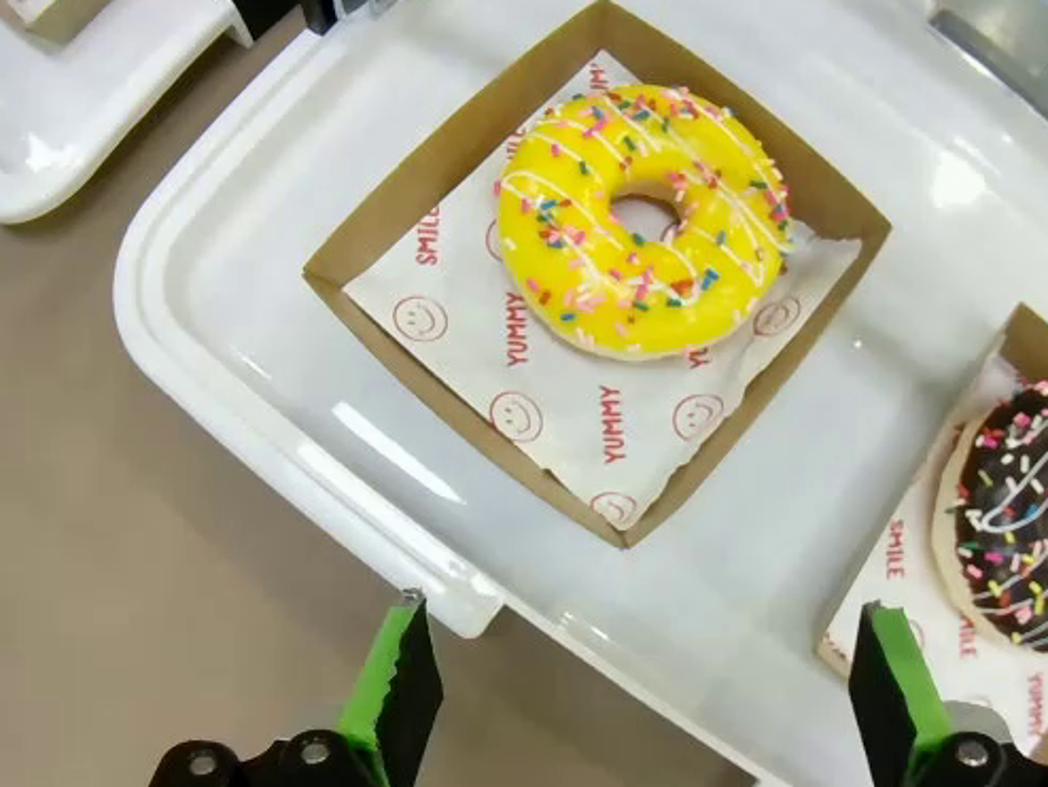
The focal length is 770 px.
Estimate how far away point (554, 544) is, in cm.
24.0
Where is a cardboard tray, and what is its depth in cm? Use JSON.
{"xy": [826, 202], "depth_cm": 24.9}
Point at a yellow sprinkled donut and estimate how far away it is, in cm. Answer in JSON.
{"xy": [618, 293], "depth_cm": 22.3}
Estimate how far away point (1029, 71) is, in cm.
27.5
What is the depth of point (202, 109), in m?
0.258
